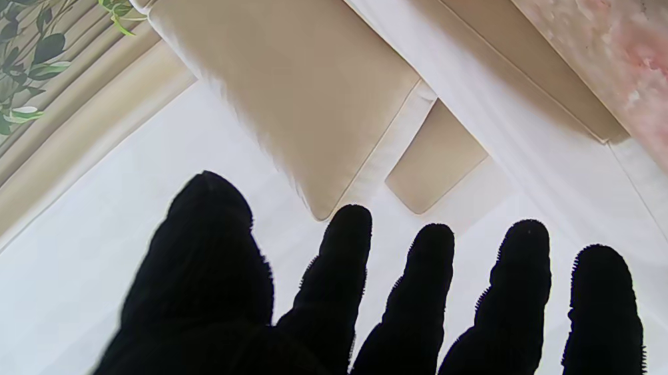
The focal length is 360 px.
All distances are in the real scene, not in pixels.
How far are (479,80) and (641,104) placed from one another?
160 millimetres

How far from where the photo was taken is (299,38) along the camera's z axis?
481mm

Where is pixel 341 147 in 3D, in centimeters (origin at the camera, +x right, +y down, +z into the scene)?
(1.1, -5.0, 44.9)

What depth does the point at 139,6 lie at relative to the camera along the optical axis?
1.753ft

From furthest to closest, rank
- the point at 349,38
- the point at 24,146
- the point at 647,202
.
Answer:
the point at 24,146 → the point at 349,38 → the point at 647,202

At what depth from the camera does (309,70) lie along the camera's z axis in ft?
1.55

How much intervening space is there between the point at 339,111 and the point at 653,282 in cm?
40.1

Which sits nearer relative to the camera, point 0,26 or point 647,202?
point 647,202

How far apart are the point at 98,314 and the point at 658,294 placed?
73.6 cm

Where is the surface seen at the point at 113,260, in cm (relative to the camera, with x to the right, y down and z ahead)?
(-32.6, 10.8, 56.5)

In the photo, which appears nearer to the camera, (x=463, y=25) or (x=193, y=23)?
(x=463, y=25)

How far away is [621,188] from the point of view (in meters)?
0.38

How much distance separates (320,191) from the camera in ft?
1.48

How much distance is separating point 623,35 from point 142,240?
616mm

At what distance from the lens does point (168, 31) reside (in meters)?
0.52

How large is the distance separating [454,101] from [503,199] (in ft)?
0.42

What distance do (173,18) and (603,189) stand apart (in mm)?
593

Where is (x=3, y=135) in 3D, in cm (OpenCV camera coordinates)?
(-52.1, -8.2, 60.9)

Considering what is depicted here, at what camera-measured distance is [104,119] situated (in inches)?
21.92

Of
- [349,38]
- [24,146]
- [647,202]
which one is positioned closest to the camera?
[647,202]

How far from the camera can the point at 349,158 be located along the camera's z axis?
444mm

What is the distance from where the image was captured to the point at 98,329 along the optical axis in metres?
0.57
